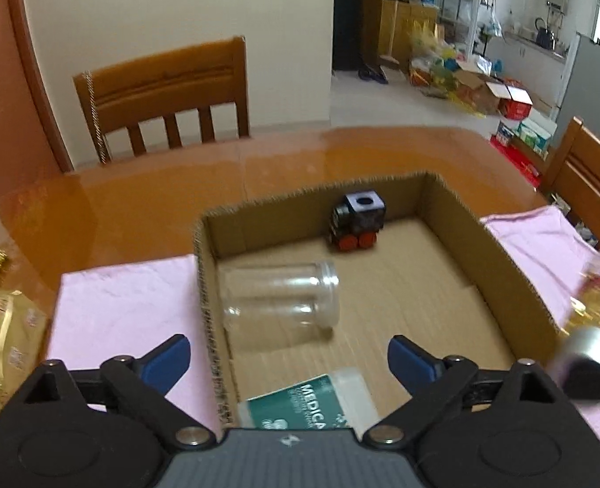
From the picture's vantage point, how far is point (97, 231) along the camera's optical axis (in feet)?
1.21

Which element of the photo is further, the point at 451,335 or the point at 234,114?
the point at 234,114

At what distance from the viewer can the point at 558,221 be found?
39.4cm

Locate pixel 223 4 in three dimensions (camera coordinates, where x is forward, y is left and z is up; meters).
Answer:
(1.405, 0.400, 1.308)

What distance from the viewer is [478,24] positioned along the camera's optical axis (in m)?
2.90

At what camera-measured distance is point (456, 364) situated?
0.09 m

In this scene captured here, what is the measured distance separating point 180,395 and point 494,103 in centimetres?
338.5

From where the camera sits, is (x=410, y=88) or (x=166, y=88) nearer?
(x=166, y=88)

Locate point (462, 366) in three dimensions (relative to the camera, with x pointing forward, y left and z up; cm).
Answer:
(8.8, -5.1, -3.7)

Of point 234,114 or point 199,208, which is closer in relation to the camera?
point 199,208

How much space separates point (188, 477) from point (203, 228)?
0.25 m

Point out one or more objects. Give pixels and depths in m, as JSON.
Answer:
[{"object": "cotton swab tub", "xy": [278, 295], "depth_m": 0.248}, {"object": "cardboard box", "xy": [514, 273], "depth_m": 0.239}, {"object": "black toy truck", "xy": [357, 223], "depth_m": 0.310}]

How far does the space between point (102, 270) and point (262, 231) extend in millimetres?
190

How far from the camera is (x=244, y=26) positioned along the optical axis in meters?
1.53

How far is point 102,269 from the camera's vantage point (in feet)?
1.05

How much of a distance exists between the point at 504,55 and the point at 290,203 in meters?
4.88

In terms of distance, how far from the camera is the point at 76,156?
1795 mm

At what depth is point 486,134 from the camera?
2.33m
